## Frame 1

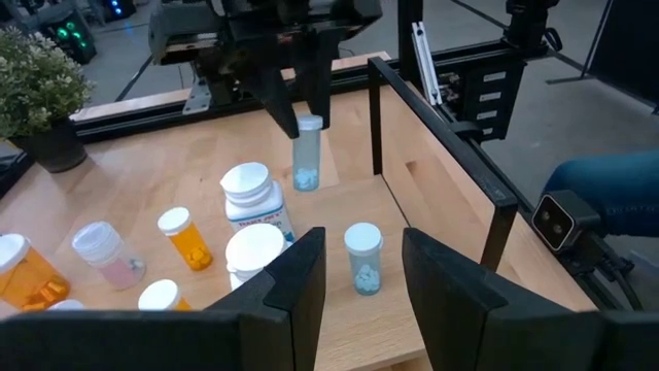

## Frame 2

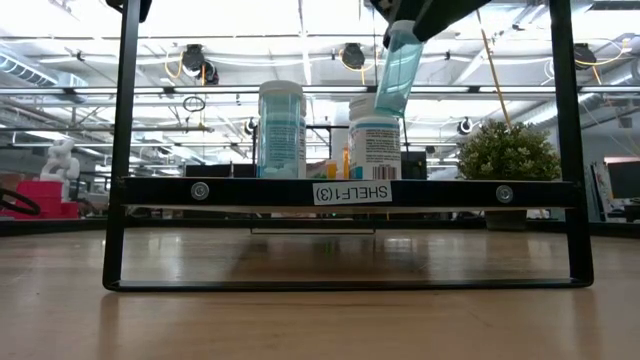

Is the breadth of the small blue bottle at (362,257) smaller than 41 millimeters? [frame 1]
Yep
